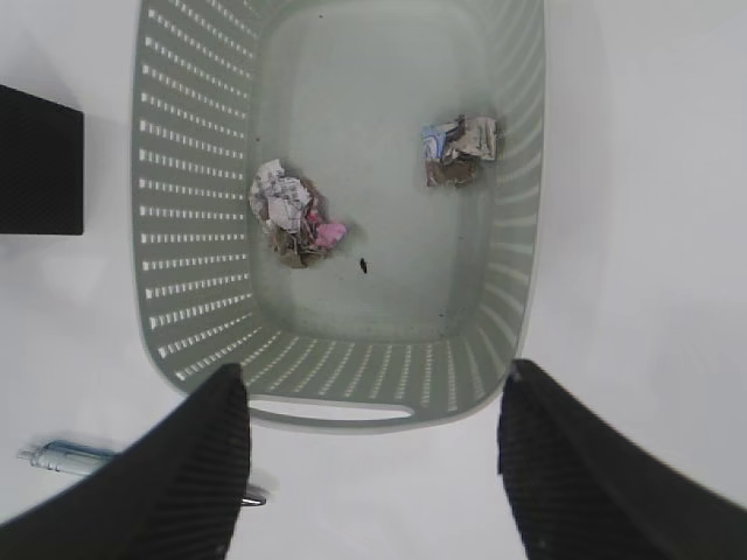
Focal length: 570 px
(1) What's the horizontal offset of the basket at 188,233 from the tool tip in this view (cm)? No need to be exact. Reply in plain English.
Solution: That's 8 cm to the left.
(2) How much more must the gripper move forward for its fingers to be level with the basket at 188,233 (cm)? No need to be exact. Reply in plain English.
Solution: Around 15 cm forward.
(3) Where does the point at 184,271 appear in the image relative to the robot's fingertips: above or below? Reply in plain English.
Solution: In the image, the point at 184,271 is above the robot's fingertips.
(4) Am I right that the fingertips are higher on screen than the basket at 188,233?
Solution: No.
